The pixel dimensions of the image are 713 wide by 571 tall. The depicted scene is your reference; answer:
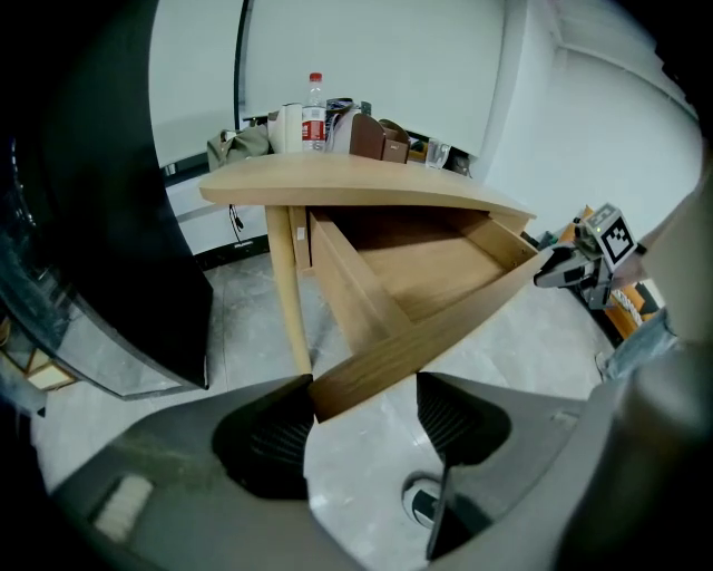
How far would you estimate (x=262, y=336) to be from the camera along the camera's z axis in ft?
1.56

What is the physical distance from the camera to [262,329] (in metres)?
0.49

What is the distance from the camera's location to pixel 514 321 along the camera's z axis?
2.046ft

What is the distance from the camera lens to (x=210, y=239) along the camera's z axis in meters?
0.58

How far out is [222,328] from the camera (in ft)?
1.53

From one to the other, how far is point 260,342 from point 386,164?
582mm

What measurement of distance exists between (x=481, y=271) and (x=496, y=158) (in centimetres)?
157.6

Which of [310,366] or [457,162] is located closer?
[310,366]

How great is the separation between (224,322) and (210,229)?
414mm

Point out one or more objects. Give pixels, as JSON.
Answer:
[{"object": "bottle", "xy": [314, 113]}]

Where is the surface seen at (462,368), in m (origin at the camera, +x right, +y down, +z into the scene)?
(0.334, 0.263, 0.465)

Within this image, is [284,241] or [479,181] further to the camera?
[479,181]

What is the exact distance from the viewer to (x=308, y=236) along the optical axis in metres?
0.19

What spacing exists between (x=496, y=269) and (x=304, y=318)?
541 mm

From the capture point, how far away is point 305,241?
18.9 cm

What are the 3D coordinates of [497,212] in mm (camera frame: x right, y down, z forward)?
(234, -128, 224)

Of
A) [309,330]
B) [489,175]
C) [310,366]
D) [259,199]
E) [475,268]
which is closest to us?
[259,199]

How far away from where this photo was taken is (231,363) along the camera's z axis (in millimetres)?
398
